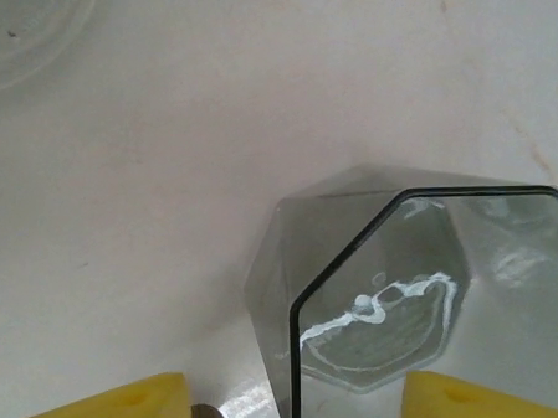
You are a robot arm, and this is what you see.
A string stretched from the spot at (423, 62) to the spot at (307, 111) would measure 5 cm.
A string stretched from the spot at (374, 158) to the spot at (6, 222) would measure 14 cm.
A string stretched from the spot at (40, 364) to the spot at (78, 66) would measure 11 cm.
